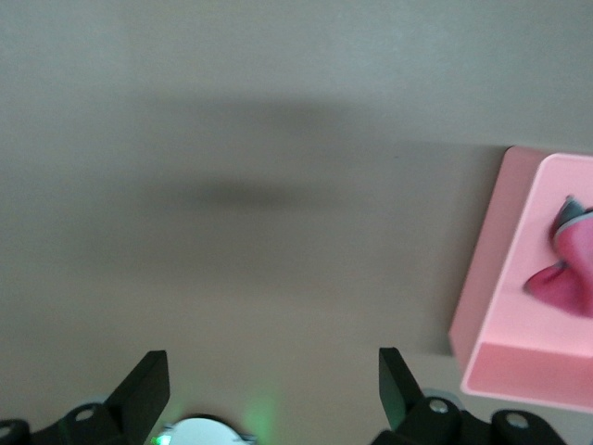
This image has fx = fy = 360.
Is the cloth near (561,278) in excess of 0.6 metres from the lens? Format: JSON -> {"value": false}
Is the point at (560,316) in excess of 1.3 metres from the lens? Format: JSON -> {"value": false}
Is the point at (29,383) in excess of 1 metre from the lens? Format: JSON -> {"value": false}
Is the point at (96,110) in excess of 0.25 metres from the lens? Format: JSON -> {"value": true}
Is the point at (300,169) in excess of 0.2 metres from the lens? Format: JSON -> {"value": true}
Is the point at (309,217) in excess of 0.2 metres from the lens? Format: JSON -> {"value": true}
